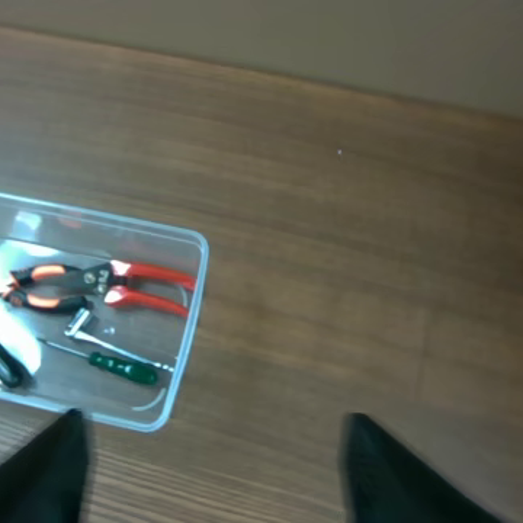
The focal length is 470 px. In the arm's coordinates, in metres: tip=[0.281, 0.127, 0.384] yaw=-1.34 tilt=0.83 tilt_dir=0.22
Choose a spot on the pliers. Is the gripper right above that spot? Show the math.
Pliers: pixel (102, 281)
Going straight down, the gripper lands at: (210, 454)
Gap right in the picture ~ -0.119 m
Gap up in the picture ~ 0.172 m
Picture right, in the arm's axes = (cos(yaw), sin(yaw)) = (cos(-1.34), sin(-1.34)) = (0.229, -0.973)
Picture up, in the arm's axes = (-sin(yaw), cos(yaw)) = (0.973, 0.229)
Move = gap right * picture right + gap up * picture up = -0.119 * (0.229, -0.973) + 0.172 * (0.973, 0.229) = (0.140, 0.155) m
Target = tip + move = (0.281, 0.127) + (0.140, 0.155) = (0.421, 0.282) m
Length of the move = sqrt(0.140**2 + 0.155**2) = 0.209 m
Lined up (within 0.02 m)? 0.209 >= 0.02, so no
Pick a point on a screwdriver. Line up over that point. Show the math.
Screwdriver: pixel (135, 371)
Going straight down, the gripper lands at: (210, 454)
Gap right in the picture ~ -0.077 m
Gap up in the picture ~ 0.078 m
Picture right, in the arm's axes = (cos(yaw), sin(yaw)) = (cos(-1.34), sin(-1.34)) = (0.229, -0.973)
Picture up, in the arm's axes = (-sin(yaw), cos(yaw)) = (0.973, 0.229)
Move = gap right * picture right + gap up * picture up = -0.077 * (0.229, -0.973) + 0.078 * (0.973, 0.229) = (0.058, 0.093) m
Target = tip + move = (0.281, 0.127) + (0.058, 0.093) = (0.339, 0.220) m
Length of the move = sqrt(0.058**2 + 0.093**2) = 0.110 m
Lined up already (within 0.02 m)? 0.110 >= 0.02, so no
